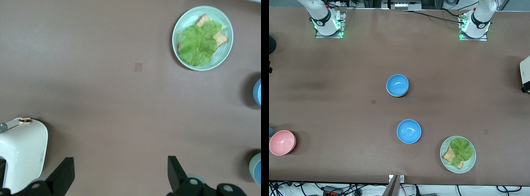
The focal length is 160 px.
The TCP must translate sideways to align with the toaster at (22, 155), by 294 mm left.
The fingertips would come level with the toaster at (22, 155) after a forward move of 262 mm.
